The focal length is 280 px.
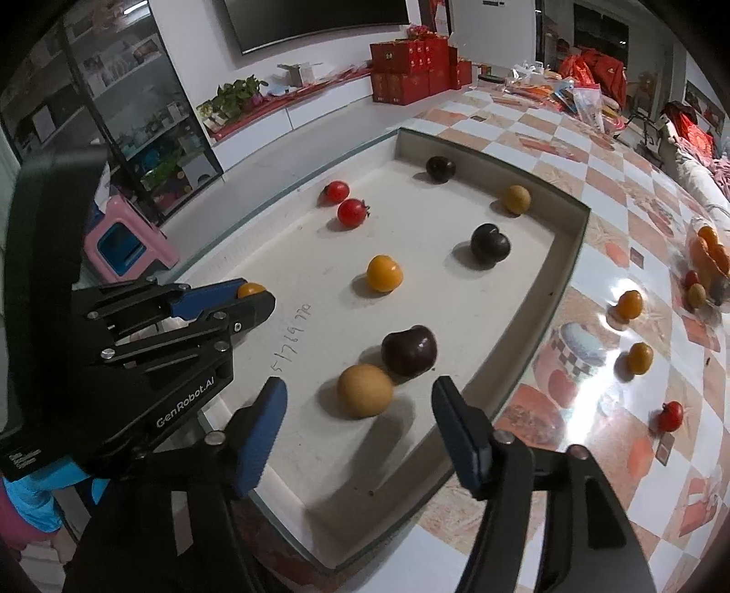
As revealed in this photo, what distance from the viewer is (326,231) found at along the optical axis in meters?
0.22

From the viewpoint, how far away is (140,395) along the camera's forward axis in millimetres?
71

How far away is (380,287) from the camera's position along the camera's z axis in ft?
0.55

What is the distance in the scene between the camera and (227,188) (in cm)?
138.5

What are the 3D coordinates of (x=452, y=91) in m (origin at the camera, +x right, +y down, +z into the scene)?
(0.887, -2.075, 1.921)

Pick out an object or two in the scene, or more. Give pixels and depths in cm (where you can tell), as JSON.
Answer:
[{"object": "tray", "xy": [525, 315], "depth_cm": 15.5}, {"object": "tan round fruit", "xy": [365, 390], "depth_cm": 12.3}, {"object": "checked worktop", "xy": [593, 183]}, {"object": "black plum", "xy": [490, 243], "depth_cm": 16.4}, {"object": "dark plum", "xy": [409, 350], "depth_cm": 13.1}]

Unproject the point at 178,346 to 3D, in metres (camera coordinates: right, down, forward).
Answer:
(-0.078, 0.015, 0.103)

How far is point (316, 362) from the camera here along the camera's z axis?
0.16m

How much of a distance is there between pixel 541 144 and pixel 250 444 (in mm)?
445

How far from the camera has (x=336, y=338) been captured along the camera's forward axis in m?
0.16

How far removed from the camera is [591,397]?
0.12m

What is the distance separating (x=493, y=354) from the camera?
146 mm

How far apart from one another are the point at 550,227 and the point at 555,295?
9.2 cm

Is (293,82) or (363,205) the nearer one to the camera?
(363,205)

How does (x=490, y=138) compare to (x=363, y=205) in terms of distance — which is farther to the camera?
(x=490, y=138)

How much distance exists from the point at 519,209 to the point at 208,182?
1715 millimetres

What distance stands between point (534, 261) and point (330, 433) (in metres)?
0.18

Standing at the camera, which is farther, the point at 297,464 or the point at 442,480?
the point at 297,464
